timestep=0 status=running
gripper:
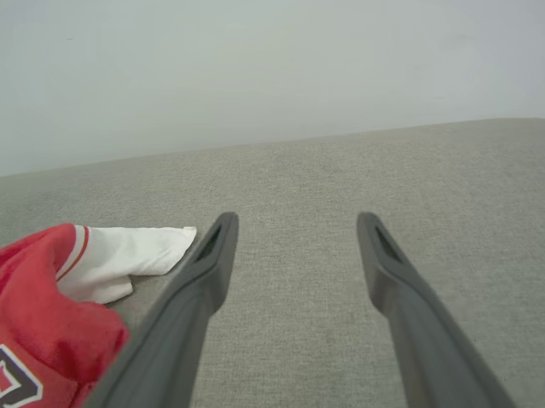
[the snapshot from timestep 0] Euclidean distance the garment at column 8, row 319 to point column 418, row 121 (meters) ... 0.604
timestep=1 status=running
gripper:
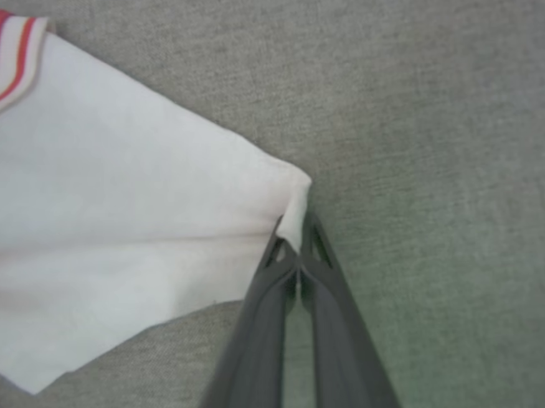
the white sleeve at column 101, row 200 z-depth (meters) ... 0.107
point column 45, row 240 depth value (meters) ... 0.110
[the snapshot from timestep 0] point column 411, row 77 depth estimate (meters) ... 0.506
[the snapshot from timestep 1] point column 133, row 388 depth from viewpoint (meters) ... 0.112
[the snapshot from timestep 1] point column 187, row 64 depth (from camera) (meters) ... 0.105
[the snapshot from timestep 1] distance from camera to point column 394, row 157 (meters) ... 0.095
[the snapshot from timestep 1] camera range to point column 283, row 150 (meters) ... 0.101
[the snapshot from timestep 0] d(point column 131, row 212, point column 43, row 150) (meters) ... 0.493
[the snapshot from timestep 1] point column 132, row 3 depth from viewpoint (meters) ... 0.109
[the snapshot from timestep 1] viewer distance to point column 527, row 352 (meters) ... 0.090
